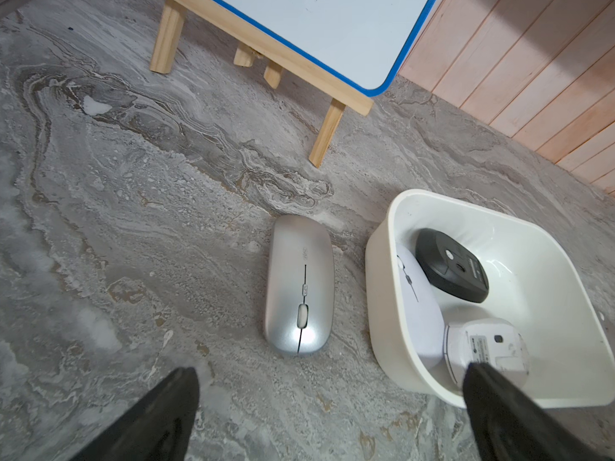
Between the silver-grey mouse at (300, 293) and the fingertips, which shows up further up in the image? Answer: The silver-grey mouse at (300, 293)
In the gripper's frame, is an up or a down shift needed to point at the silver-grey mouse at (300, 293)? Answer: down
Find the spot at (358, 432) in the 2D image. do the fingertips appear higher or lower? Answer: Higher
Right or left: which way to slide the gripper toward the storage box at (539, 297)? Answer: right
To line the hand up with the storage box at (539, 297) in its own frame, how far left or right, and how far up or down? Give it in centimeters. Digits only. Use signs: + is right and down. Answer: [23.9, 13.8]
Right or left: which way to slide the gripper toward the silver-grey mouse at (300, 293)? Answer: left
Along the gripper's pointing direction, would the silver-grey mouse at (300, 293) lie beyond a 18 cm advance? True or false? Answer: False
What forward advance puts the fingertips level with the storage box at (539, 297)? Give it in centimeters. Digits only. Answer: 18.8
